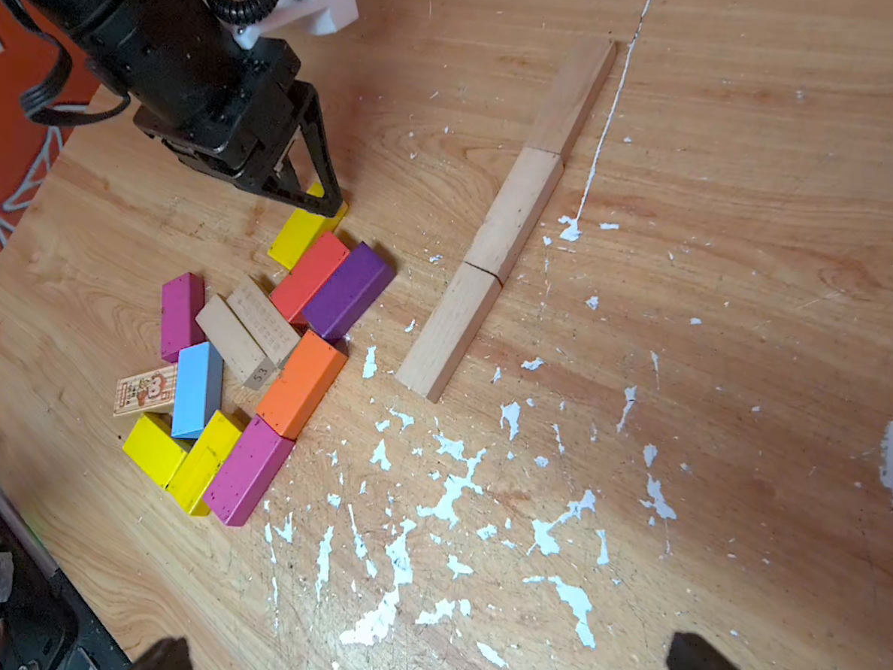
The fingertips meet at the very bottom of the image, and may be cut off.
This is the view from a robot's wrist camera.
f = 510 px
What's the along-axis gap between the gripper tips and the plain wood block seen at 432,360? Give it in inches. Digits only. 7.8
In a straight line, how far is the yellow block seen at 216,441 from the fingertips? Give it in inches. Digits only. 10.8
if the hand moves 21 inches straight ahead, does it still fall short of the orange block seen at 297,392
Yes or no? no
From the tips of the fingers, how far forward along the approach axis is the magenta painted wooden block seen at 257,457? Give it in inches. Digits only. 7.7
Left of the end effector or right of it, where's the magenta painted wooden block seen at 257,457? left
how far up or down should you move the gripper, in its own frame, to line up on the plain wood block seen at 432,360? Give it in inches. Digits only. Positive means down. 1.3
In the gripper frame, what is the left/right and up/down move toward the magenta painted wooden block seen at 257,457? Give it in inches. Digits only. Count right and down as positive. (-4.3, 3.7)
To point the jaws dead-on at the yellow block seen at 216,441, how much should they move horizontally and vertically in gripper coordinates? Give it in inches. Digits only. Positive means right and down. (-5.6, 3.7)
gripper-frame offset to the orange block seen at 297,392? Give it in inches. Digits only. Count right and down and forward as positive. (-3.4, 2.4, 8.5)
